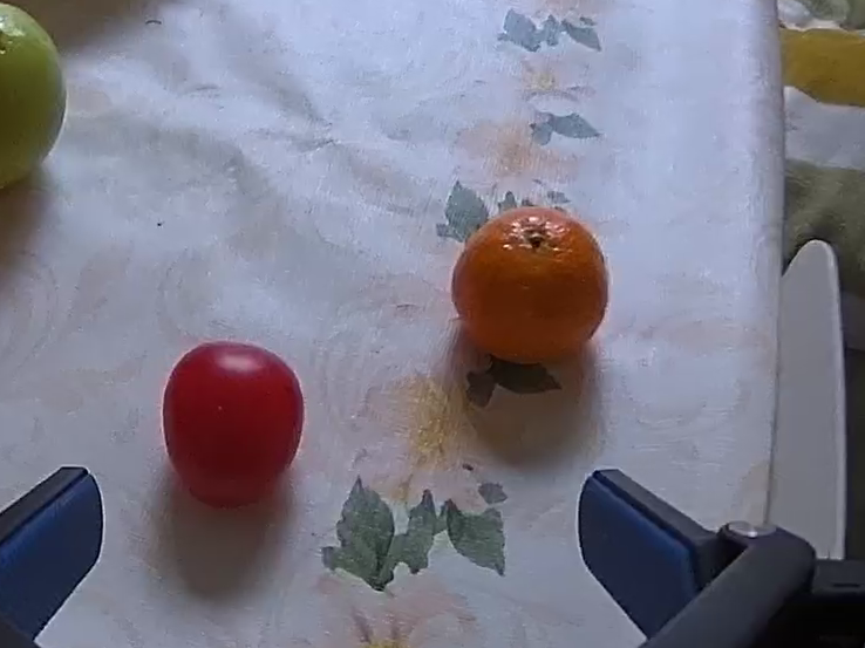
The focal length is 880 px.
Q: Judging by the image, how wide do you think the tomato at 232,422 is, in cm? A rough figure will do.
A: 3
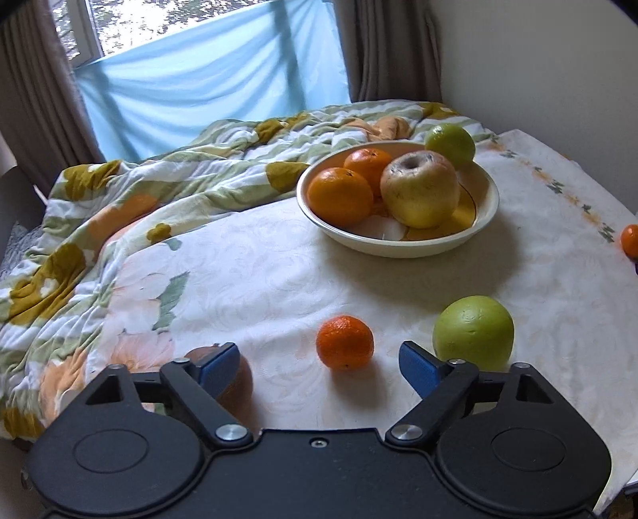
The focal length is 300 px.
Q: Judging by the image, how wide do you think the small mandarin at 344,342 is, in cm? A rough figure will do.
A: 3
